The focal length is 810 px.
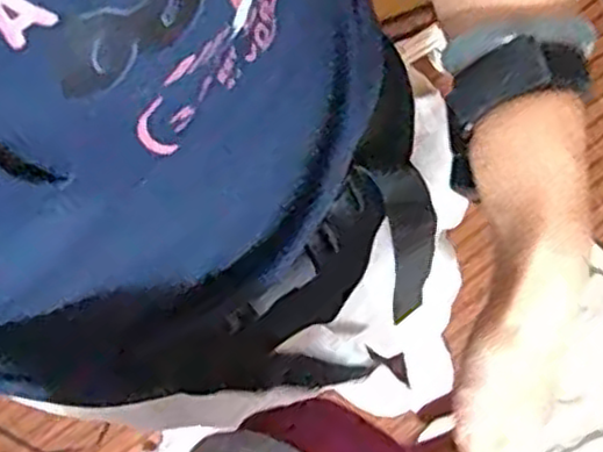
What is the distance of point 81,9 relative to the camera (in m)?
0.17

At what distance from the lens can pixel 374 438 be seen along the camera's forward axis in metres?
0.40

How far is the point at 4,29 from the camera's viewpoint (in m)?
0.17

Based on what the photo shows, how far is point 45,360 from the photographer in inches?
15.49

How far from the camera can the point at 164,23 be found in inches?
7.26

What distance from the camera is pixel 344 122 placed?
1.255 feet

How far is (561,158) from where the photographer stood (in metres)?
0.33

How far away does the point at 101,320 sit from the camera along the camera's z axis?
368 mm

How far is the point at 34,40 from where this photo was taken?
0.17 meters
